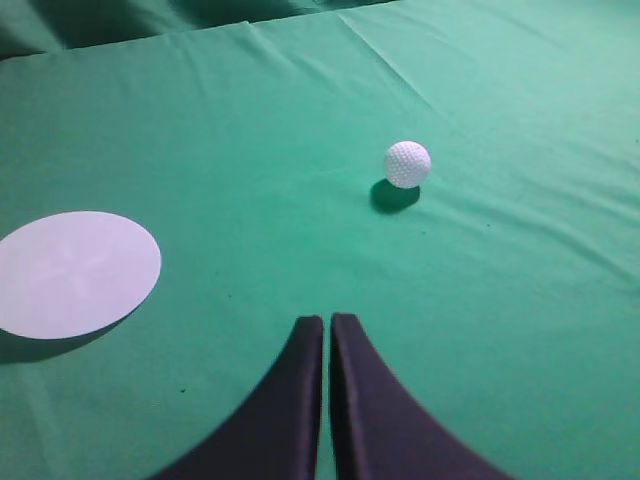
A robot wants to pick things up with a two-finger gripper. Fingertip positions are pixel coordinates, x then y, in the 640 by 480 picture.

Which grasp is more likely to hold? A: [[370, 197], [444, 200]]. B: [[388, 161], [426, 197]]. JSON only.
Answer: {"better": "B", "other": "misses"}

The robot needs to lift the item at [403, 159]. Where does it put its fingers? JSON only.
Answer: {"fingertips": [[357, 178], [452, 180]]}

